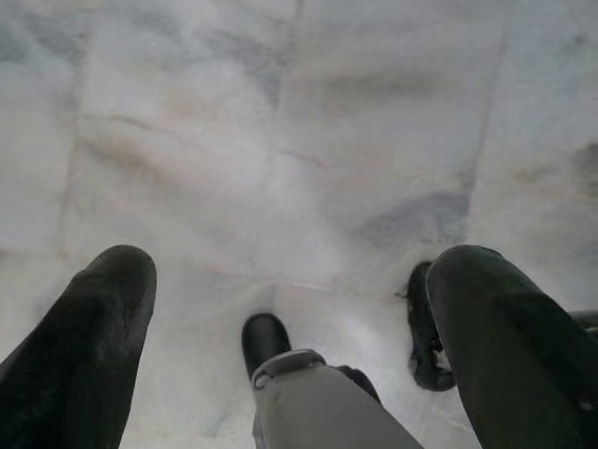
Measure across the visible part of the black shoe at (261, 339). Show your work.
True size ≈ 6.5 cm
Edges: (243, 352), (282, 325)
Size in pixels = √((282 - 243)² + (352 - 325)²) = 47 px
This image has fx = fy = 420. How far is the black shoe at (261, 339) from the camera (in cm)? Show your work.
Distance from the camera = focal length × true size / size in pixels = 420 × 6.5 / 47 = 58.1 cm
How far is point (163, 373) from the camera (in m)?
0.593
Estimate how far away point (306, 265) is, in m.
0.605
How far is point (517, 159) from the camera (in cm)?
62.9
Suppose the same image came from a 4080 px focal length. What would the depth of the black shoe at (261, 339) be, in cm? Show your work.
Distance from the camera = focal length × true size / size in pixels = 4080 × 6.5 / 47 = 564.3 cm
